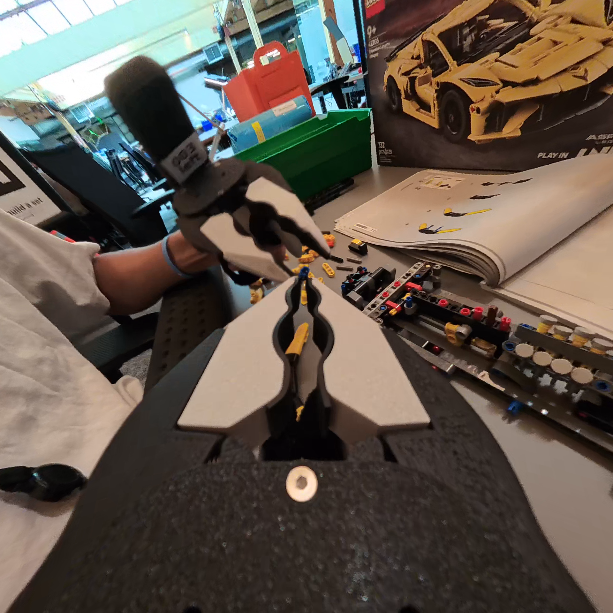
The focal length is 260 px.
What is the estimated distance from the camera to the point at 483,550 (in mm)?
42

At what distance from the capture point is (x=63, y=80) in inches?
179.31

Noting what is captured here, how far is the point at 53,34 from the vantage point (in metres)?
4.025

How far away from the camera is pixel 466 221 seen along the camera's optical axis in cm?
26.4

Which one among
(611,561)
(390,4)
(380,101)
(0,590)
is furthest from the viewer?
(380,101)

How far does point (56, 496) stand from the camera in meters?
0.175

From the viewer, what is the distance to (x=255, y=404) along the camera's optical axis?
0.069 meters

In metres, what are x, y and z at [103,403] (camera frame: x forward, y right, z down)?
(0.261, -0.206, 0.099)

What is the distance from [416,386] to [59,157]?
1.599m

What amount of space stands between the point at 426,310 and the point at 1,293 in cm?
39.9

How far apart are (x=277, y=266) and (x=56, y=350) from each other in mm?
277

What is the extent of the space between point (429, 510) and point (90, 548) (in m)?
0.060

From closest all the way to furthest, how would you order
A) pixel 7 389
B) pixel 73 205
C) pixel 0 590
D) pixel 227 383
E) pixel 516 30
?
pixel 227 383 < pixel 0 590 < pixel 7 389 < pixel 516 30 < pixel 73 205

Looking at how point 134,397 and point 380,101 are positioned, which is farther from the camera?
point 380,101

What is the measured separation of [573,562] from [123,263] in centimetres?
51.1

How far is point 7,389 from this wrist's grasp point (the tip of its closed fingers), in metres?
0.259

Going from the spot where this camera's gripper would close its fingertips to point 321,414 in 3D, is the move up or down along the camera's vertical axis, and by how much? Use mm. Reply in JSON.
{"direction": "down", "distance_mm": 96}

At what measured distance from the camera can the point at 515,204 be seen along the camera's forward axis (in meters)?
0.244

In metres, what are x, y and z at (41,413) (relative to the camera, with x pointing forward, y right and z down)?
(0.219, -0.226, 0.091)

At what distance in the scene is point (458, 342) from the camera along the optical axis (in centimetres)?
19.1

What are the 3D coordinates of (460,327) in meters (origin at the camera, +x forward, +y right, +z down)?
(0.182, 0.109, 0.015)

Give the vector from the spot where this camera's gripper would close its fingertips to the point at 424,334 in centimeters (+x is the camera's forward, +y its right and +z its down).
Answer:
(5.5, 9.6, 3.7)

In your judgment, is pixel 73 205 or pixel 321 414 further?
pixel 73 205

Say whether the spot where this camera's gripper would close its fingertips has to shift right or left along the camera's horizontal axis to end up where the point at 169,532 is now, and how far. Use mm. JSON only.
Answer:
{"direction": "left", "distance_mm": 22}

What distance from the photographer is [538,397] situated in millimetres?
154

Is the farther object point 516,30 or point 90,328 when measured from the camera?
point 90,328

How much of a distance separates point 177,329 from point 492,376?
0.313m
